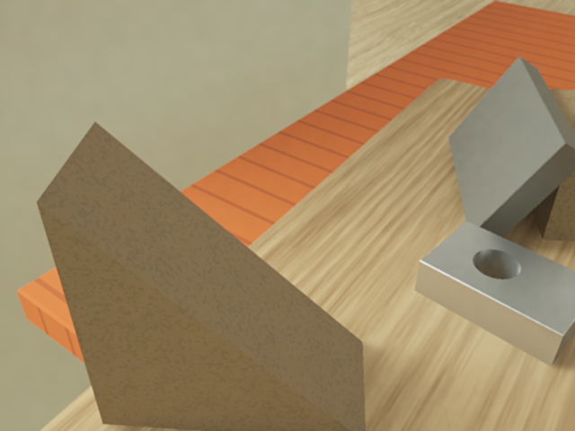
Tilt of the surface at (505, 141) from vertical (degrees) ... 30
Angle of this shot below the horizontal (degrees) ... 36
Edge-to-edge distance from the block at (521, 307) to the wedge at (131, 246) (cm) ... 5.8
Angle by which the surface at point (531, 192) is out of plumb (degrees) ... 0
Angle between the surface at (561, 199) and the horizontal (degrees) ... 90
